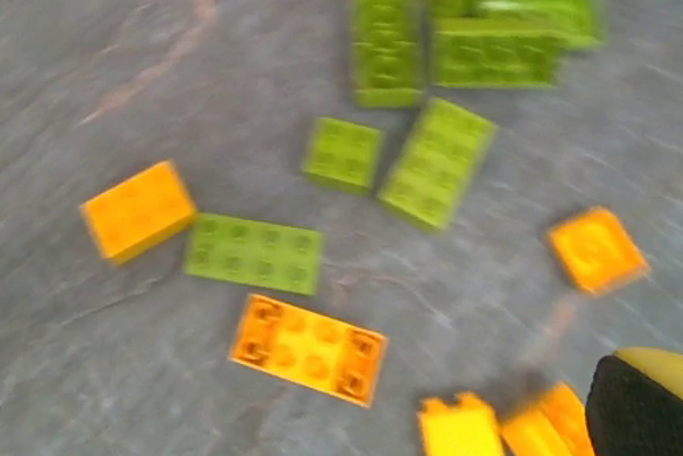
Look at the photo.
If I push the green legos from its right side, will it move away from the centre or toward the centre of the photo? toward the centre
From which side of the photo should a sideways-moving cover start so that the flat orange brick located at (x=307, y=347) stays visible longer than the green legos, left or right? right
